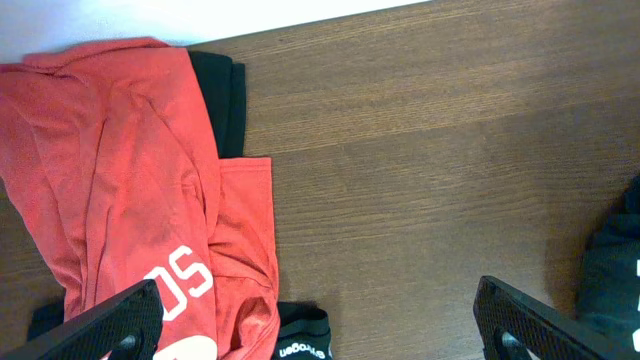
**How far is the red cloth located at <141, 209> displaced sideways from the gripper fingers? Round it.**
Approximately 0.19 metres to the left.

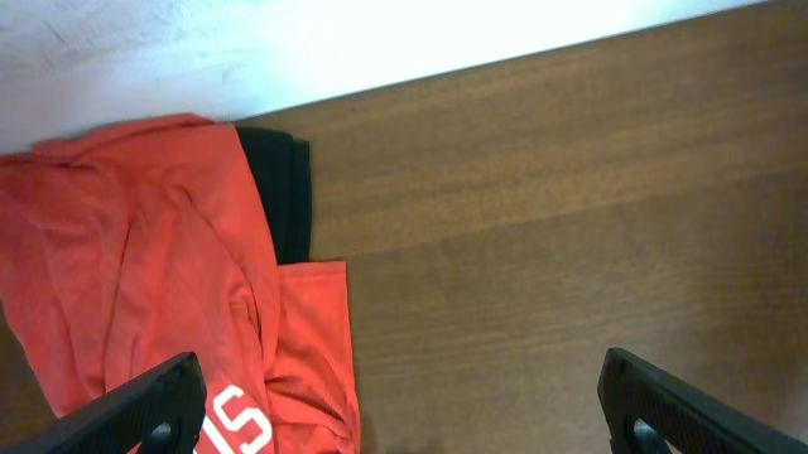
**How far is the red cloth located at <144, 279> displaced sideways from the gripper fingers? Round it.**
Approximately 0.21 metres to the left.

